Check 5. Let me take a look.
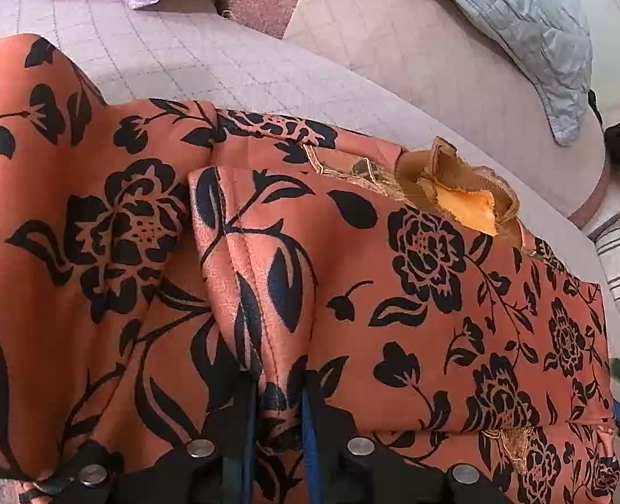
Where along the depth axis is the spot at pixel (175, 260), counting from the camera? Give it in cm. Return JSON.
{"result_cm": 12.0}
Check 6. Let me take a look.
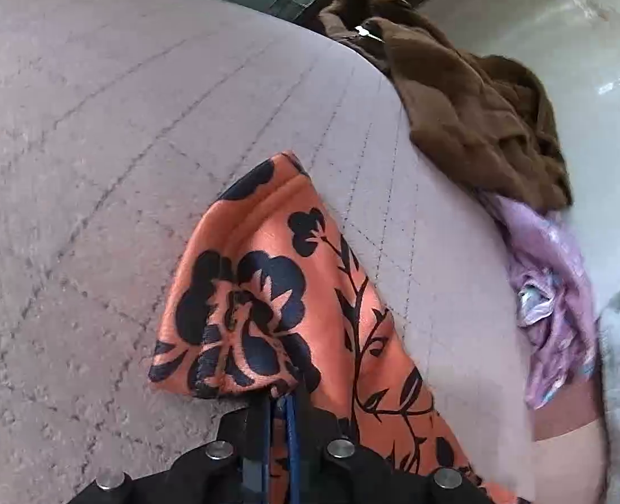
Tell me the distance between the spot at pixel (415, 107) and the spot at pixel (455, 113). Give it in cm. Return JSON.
{"result_cm": 5.9}
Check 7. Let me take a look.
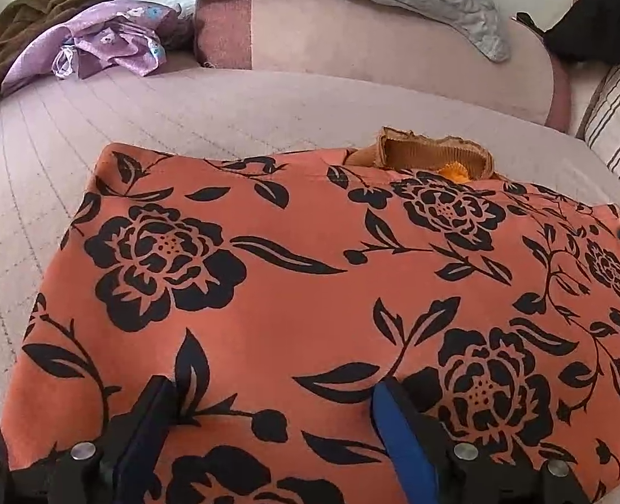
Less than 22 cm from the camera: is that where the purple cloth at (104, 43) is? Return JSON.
{"result": false}
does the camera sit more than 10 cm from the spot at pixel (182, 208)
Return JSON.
{"result": true}
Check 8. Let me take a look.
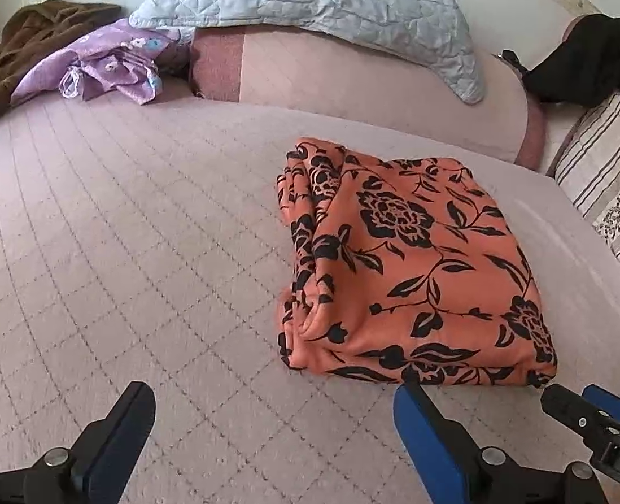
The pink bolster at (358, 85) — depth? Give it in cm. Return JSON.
{"result_cm": 59.1}
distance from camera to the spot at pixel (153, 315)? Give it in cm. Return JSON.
{"result_cm": 22.1}
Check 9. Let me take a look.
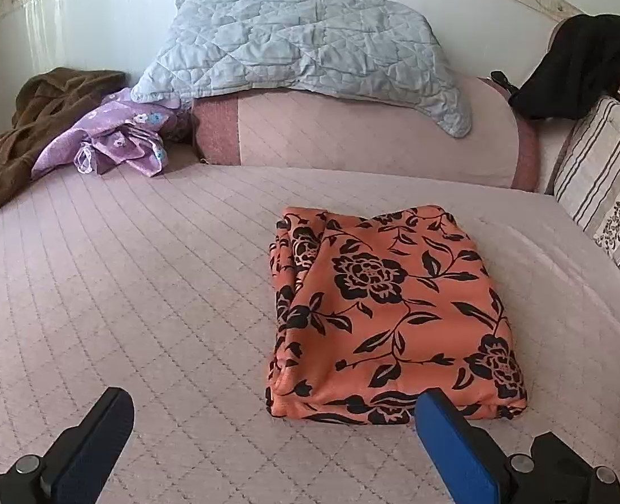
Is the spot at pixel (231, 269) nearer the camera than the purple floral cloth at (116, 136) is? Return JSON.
{"result": true}
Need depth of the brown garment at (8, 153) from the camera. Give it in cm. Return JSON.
{"result_cm": 48.5}
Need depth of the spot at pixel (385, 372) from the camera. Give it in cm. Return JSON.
{"result_cm": 24.2}
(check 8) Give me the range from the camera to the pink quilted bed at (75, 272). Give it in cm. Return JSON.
{"result_cm": 22.9}
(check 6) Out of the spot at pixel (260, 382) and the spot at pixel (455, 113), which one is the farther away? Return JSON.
{"result": "spot at pixel (455, 113)"}
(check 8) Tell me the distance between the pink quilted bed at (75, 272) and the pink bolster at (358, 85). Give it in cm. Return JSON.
{"result_cm": 56.3}
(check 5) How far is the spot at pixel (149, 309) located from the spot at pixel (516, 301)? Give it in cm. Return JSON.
{"result_cm": 21.3}
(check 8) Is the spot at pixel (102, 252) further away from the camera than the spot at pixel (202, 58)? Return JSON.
{"result": false}
